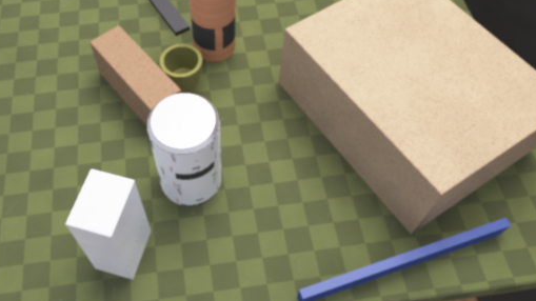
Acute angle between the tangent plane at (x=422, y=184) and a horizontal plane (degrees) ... 90 deg
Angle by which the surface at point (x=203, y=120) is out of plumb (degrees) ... 90 deg
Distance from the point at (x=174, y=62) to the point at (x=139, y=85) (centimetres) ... 8 cm
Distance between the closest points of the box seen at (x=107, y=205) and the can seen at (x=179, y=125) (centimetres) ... 4 cm
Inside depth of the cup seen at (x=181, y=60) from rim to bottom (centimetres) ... 3 cm
